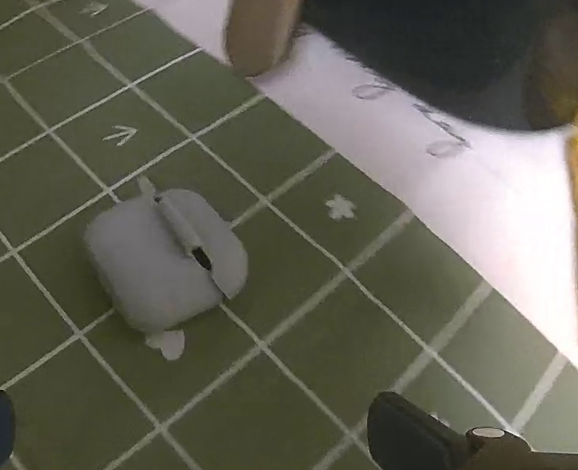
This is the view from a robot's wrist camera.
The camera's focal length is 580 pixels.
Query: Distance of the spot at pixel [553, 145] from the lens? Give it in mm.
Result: It's 320 mm away.
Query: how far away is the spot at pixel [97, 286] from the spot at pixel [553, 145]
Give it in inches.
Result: roughly 10.2 in
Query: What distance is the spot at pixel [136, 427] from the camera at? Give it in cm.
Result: Looks like 19.6 cm.
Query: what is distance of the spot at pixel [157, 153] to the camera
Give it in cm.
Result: I'd estimate 26.7 cm.
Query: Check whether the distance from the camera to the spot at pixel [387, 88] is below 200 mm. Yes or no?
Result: No
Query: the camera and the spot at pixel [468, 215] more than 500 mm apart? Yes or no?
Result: No
